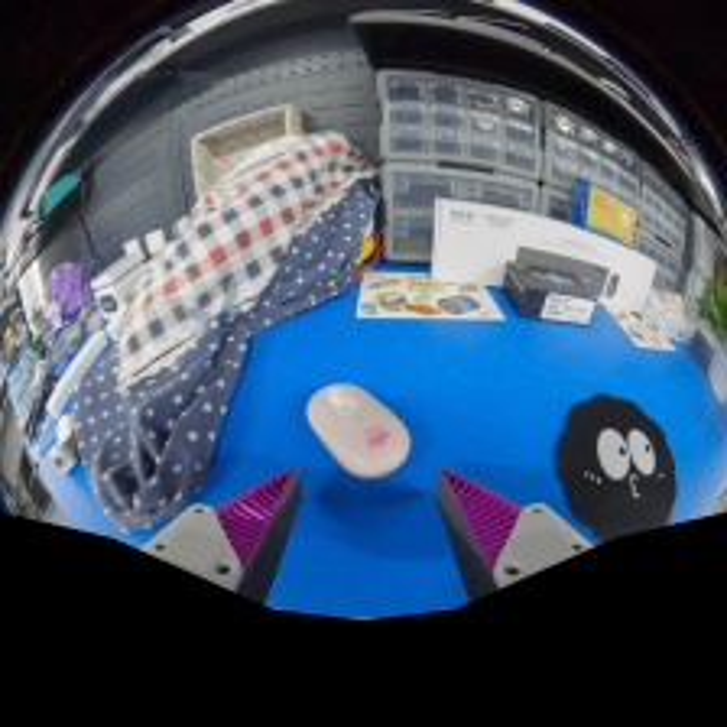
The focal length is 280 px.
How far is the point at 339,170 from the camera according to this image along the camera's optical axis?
0.432 metres

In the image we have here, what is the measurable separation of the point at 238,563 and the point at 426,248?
52.4 centimetres

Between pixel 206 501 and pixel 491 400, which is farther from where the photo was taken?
pixel 491 400

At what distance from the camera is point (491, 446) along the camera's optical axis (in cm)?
22.7

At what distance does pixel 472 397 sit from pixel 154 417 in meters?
0.315

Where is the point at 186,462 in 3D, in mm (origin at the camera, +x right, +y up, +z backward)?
(-147, -83, -191)

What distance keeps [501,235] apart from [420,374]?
0.283 m

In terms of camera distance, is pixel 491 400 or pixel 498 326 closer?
pixel 491 400

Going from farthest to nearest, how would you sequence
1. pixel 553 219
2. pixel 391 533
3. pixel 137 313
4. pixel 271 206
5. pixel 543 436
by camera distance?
pixel 553 219 → pixel 271 206 → pixel 137 313 → pixel 543 436 → pixel 391 533

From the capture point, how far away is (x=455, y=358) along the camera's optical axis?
1.035 feet

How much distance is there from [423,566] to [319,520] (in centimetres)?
8.4

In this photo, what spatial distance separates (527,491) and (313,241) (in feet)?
1.261

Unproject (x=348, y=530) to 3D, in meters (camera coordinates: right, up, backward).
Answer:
(-0.011, -0.122, -0.181)

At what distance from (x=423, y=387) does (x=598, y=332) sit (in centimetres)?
34.6

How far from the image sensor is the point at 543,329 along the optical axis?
1.166ft

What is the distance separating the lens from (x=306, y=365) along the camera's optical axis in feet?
1.042

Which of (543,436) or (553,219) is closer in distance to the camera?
(543,436)

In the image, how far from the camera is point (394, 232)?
0.471 m

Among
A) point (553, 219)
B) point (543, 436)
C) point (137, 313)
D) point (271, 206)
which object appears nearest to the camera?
point (543, 436)

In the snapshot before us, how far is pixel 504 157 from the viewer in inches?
13.49

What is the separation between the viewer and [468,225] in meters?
0.384

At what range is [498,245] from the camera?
39.5cm

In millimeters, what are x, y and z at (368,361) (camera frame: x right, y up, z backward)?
(5, 1, -318)
